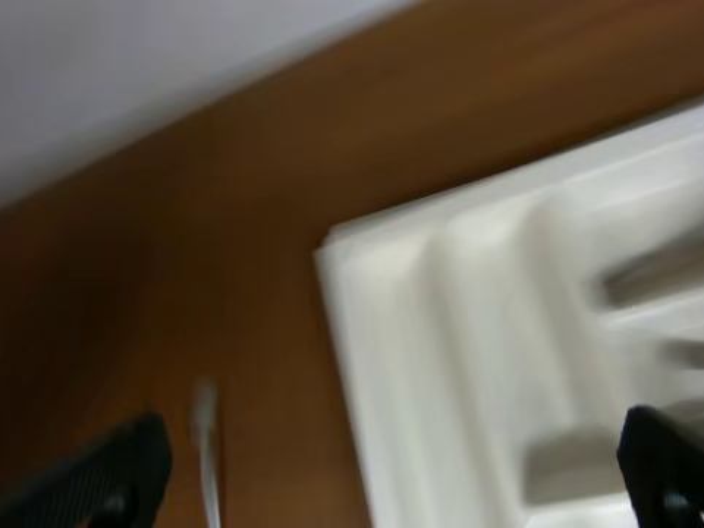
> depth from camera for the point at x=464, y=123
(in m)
0.41 m
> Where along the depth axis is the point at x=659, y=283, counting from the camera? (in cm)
31 cm
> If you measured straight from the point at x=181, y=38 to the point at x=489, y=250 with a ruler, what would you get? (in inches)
15 in
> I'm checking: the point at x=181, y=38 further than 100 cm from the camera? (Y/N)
N
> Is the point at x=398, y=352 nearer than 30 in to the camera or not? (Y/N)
Y
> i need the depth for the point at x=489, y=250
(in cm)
37 cm
